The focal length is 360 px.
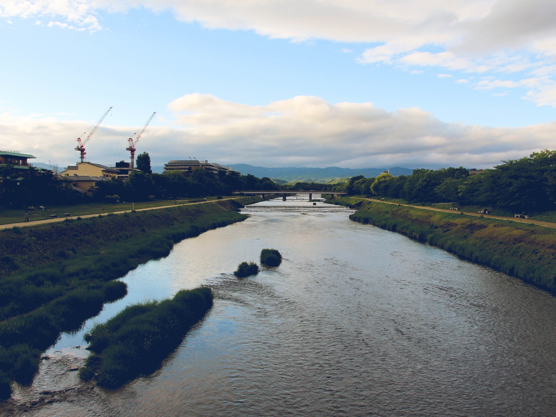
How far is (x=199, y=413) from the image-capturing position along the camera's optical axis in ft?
45.5

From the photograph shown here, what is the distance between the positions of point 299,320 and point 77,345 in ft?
40.7

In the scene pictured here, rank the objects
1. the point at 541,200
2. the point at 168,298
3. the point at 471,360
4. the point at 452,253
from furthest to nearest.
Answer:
the point at 541,200, the point at 452,253, the point at 168,298, the point at 471,360

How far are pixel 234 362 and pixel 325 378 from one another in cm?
446

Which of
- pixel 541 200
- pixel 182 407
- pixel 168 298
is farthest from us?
pixel 541 200

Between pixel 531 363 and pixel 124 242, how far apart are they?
42.0 m

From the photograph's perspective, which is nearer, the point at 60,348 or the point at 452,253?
the point at 60,348

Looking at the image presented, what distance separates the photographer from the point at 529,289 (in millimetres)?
29348

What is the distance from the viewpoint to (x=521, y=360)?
18.0m

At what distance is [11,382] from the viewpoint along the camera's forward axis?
1488cm

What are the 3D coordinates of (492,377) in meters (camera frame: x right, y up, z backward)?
(9.89, -7.77, -16.54)

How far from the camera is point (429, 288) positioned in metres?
29.9

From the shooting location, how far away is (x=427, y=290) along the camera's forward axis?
2925 cm

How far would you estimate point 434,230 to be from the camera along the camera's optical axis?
57156 mm

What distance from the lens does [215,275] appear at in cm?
3330

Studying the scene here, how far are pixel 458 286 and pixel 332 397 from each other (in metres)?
20.5

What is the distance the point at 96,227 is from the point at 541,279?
1846 inches

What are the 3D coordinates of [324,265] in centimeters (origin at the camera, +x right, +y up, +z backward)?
(487, -601, -3780)

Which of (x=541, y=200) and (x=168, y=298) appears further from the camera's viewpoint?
(x=541, y=200)

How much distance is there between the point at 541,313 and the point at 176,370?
2338 cm

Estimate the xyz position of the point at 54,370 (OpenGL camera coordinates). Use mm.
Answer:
(-9976, -7253, -16211)

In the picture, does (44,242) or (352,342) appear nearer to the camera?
(352,342)

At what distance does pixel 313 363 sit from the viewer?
57.7ft
